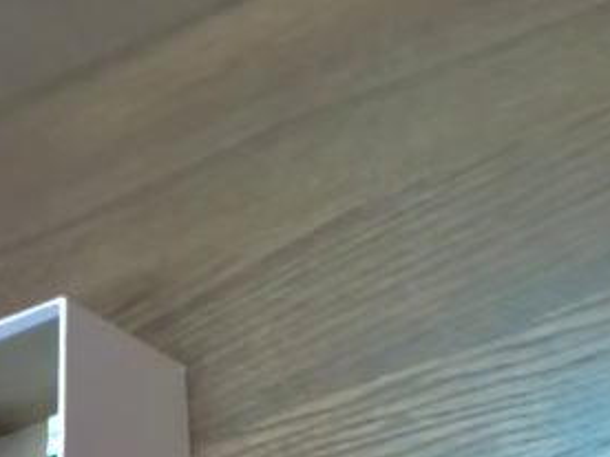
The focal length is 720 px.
pixel <608, 40> depth from viewpoint ... 44.6 cm
closer one (pixel <451, 118>, pixel <600, 424>) ... Pixel <600, 424>
pixel <9, 341> depth value ... 40.4 cm
pixel <571, 301> depth from viewpoint ... 36.9 cm
pixel <584, 431> camera depth ... 33.2 cm
pixel <529, 49> camera range ... 47.2 cm
est. distance pixel <9, 341> to pixel <529, 49> ... 35.7 cm
